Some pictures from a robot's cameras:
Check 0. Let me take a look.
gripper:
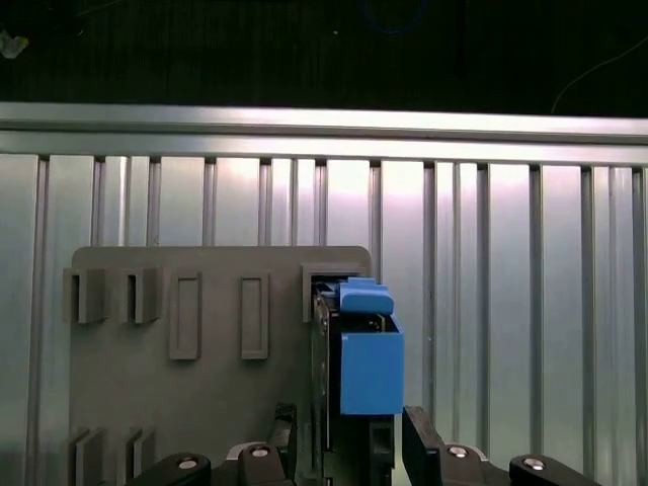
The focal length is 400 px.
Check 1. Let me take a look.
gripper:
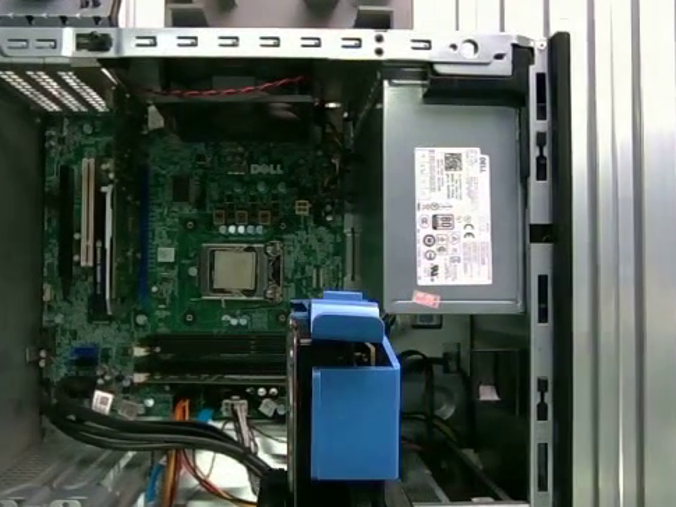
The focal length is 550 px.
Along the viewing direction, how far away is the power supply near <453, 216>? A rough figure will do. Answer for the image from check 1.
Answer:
32 cm
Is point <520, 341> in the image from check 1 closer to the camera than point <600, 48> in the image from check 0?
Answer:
Yes
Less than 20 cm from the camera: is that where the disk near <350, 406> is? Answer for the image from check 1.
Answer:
Yes
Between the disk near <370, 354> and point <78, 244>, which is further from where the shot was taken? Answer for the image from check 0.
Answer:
Point <78, 244>
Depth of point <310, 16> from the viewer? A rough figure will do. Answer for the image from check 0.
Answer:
110 cm
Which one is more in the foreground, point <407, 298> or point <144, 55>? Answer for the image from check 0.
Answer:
Point <407, 298>
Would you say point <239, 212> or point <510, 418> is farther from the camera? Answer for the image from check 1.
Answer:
Point <239, 212>
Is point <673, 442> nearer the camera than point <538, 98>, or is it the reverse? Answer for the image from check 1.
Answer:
Point <538, 98>
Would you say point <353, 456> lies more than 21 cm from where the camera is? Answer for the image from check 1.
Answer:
No
